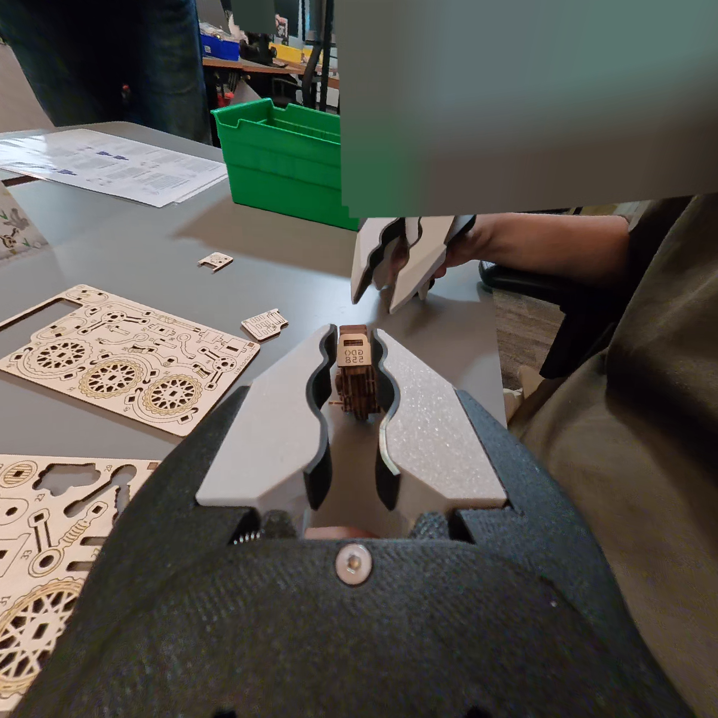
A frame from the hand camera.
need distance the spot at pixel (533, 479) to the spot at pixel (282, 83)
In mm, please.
4071 millimetres or so.
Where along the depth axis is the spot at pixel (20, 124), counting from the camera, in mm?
Close to 1682 millimetres.
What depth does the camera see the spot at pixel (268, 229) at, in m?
Roughly 0.395 metres.
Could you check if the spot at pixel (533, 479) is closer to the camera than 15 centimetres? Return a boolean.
True
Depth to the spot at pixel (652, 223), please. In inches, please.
It's 11.9 inches away.
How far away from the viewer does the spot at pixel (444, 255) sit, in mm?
That's 225 millimetres.
